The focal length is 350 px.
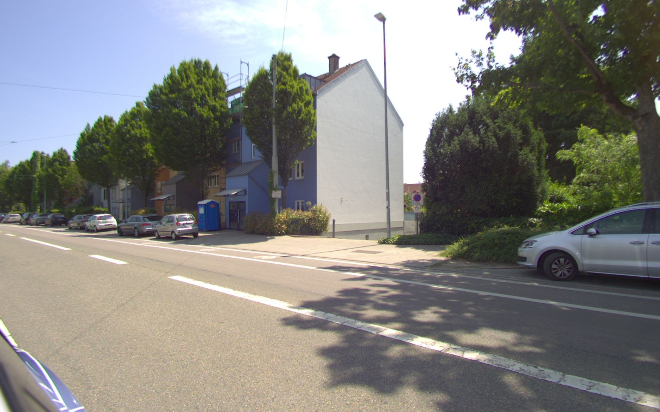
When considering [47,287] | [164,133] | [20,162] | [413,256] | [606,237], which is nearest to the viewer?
[47,287]

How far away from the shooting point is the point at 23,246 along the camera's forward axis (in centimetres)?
1562

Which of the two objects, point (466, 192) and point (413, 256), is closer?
point (413, 256)

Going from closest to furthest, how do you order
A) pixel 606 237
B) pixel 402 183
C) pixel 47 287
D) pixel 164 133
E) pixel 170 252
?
pixel 47 287 < pixel 606 237 < pixel 170 252 < pixel 164 133 < pixel 402 183

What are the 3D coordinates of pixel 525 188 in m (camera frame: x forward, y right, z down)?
(14.38, 7.95, -0.70)

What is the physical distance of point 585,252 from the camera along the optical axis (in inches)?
295

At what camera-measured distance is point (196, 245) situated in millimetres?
18351

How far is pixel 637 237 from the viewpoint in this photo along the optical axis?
6941 millimetres

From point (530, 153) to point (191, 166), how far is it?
22.7m

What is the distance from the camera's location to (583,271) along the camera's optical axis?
768cm

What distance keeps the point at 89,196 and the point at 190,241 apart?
41.4 meters

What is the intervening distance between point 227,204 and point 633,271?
78.2 ft

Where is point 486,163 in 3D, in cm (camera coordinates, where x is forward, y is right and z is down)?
(1429, 634, -167)

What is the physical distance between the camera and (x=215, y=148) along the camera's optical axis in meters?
27.1

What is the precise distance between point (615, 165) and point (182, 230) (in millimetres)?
20632

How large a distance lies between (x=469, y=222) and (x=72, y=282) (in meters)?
14.0

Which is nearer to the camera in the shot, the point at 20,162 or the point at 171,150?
the point at 171,150

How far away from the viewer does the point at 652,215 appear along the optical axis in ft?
26.1

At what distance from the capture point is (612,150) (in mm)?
13178

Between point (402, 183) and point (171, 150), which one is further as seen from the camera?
point (402, 183)

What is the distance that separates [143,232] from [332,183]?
13.3 m

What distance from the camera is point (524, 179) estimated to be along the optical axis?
13.9 meters

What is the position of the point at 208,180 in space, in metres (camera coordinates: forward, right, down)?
(29.70, -10.28, -2.13)
